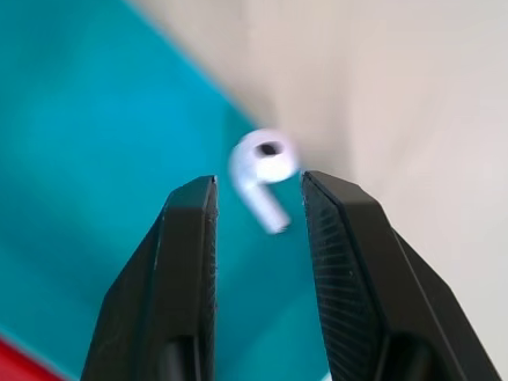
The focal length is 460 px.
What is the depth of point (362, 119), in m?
0.163
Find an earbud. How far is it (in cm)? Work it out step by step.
Pixel: (264, 173)
Edge pixels: (255, 215), (270, 129)
Size in pixels = sqrt((270 - 255)**2 + (215 - 129)**2) = 87 px
Real size ~ 2.8 cm
Depth = focal length * real size / size in pixels = 460 * 2.8 / 87 = 14.8 cm
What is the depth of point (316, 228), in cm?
8.8
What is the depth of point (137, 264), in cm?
6.9
